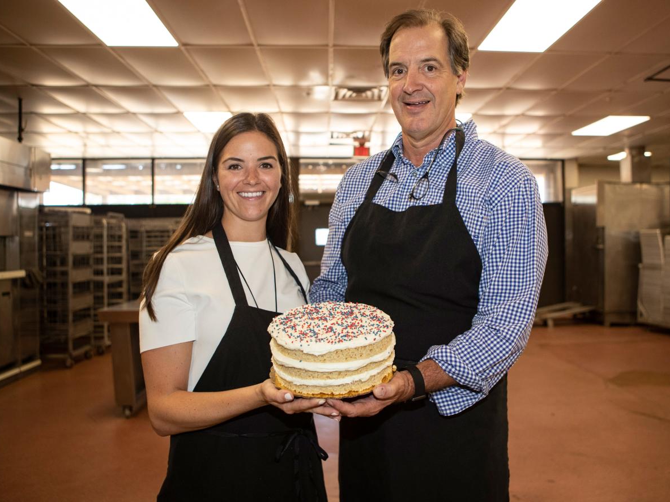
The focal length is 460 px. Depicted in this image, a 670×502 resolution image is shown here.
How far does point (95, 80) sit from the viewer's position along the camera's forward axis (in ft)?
18.1

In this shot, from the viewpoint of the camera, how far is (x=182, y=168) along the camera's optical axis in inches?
402

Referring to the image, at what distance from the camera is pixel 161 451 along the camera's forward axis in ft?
11.9

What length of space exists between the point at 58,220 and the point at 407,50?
6254 millimetres

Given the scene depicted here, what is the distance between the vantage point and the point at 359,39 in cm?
453

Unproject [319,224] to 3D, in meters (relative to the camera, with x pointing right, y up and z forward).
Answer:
(-0.37, 0.62, 10.92)

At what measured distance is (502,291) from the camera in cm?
138

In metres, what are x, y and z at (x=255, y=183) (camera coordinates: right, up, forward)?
(-0.27, 0.23, 1.54)

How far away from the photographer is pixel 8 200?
215 inches

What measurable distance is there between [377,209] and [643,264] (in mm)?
8509

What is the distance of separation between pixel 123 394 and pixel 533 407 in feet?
12.8

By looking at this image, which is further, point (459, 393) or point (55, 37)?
point (55, 37)

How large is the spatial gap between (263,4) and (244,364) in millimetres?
3451

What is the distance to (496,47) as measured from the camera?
474 centimetres

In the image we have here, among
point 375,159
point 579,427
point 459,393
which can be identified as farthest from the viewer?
point 579,427

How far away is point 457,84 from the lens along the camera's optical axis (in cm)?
162

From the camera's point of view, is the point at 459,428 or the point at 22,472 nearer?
the point at 459,428

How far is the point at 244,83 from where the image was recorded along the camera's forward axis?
5.68 metres

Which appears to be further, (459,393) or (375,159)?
(375,159)

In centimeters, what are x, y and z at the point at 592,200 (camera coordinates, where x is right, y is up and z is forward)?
(507, 99, 906)

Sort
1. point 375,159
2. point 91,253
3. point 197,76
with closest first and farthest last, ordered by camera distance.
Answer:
point 375,159
point 197,76
point 91,253

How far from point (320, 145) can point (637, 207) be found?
623 cm

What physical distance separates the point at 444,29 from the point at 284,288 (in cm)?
104
